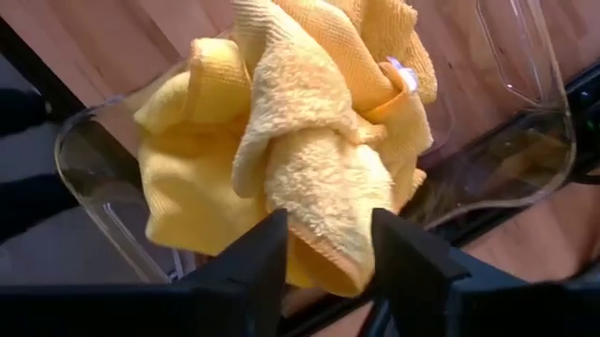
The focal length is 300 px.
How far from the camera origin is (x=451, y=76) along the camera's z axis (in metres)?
0.253

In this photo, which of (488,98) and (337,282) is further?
(488,98)

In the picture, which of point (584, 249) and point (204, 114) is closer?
point (204, 114)

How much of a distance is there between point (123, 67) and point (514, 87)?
0.327 metres

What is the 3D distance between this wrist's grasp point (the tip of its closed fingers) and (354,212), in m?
0.021

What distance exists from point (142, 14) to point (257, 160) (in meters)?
0.189

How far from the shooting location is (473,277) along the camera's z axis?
0.198ft

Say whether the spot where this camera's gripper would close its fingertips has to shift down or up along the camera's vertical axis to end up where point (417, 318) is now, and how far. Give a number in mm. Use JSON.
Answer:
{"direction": "down", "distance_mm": 18}

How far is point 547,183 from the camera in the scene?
272mm

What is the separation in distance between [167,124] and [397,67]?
5.47 inches

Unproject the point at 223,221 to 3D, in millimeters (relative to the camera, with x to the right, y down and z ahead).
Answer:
(-51, 32, 187)

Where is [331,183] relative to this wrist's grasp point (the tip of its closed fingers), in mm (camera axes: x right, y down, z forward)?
(0, -13, 18)

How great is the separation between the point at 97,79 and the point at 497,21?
0.329 meters

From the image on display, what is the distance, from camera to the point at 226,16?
0.781 feet

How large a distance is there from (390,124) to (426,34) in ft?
0.380

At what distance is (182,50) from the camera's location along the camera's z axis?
245 mm

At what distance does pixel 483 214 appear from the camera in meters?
0.280

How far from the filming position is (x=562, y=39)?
246 mm

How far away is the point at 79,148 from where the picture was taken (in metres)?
0.268

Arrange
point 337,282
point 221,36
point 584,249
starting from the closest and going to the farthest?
point 337,282, point 221,36, point 584,249

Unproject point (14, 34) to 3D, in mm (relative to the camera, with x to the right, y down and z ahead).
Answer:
(-232, -107, 241)

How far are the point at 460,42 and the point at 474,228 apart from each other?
6.55 inches

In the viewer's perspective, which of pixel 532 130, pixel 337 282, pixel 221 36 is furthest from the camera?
pixel 532 130

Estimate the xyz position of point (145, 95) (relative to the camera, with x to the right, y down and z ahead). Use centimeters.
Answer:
(-13.5, -6.2, 25.4)

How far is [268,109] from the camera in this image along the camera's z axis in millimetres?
129

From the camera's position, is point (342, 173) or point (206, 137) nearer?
point (342, 173)

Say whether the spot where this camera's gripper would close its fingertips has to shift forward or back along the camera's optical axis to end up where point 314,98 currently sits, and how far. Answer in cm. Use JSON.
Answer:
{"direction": "forward", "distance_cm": 2.2}
